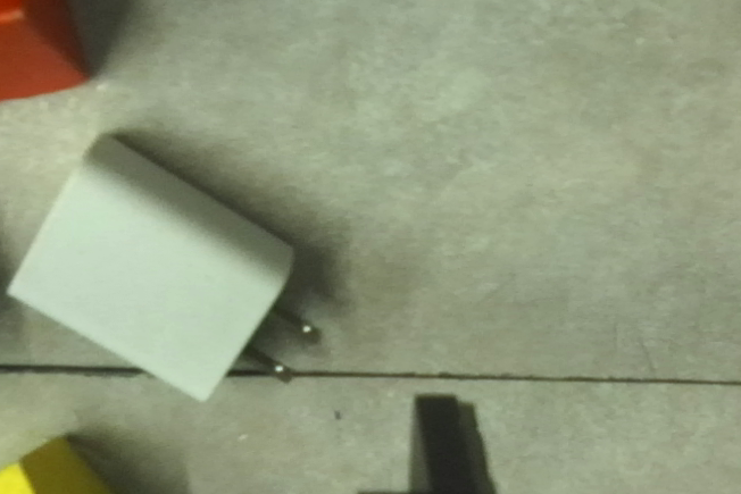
how wide would u say the white plug @ (155,273) is
Answer:
2.1 inches
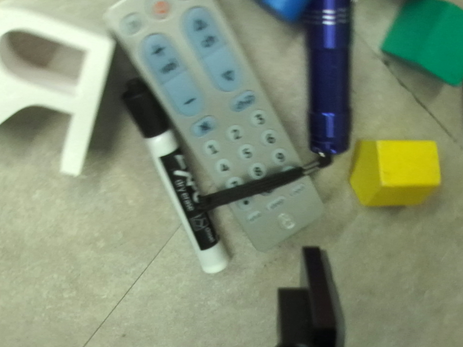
how wide would u say the yellow block @ (397,164) is
Answer:
2.0 inches
